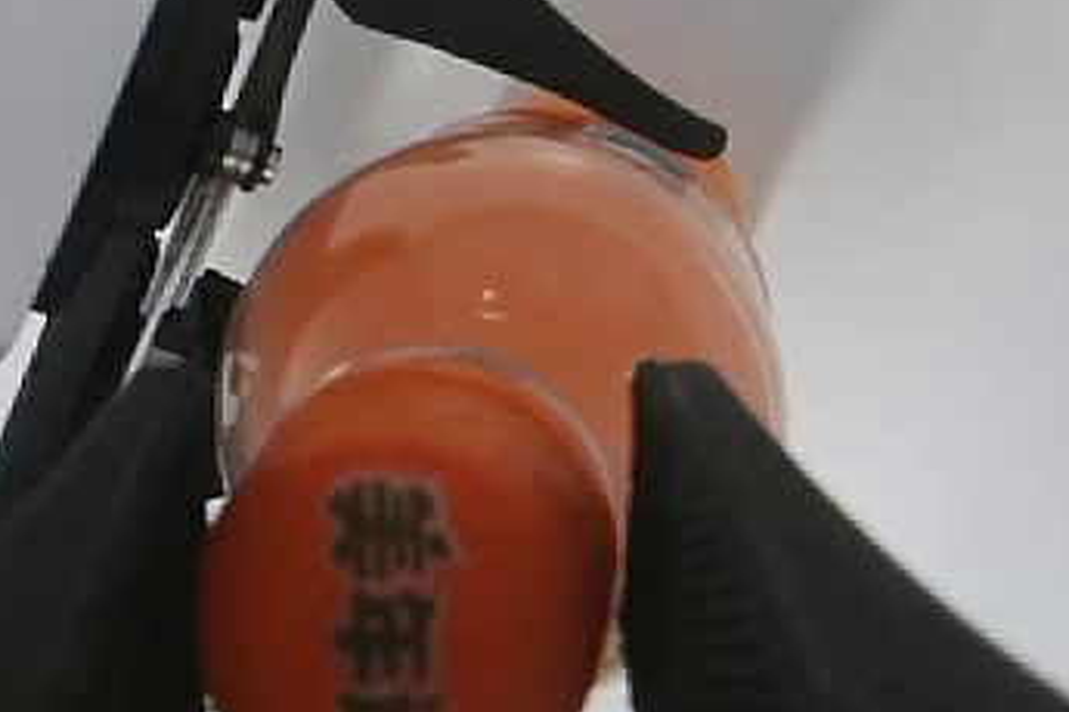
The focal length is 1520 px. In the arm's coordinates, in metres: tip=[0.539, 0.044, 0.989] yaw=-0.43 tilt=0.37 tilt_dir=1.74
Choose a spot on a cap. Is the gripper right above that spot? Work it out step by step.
Cap: at (407, 629)
Where the gripper would land: (426, 484)
Gap right in the picture ≈ 0.003 m
Gap up in the picture ≈ -0.003 m
Picture right, in the arm's axes = (cos(yaw), sin(yaw)) = (cos(-0.43), sin(-0.43)) = (0.909, -0.417)
Picture up, in the arm's axes = (-sin(yaw), cos(yaw)) = (0.417, 0.909)
Move = gap right × picture right + gap up × picture up = 0.003 × (0.909, -0.417) + (-0.003) × (0.417, 0.909) = (0.001, -0.004) m
Goal = tip + move = (0.539, 0.044) + (0.001, -0.004) = (0.540, 0.040) m
Distance to move = √(0.001² + (-0.004)²) = 0.004 m
Lined up (within 0.02 m)? 0.004 < 0.02, so yes
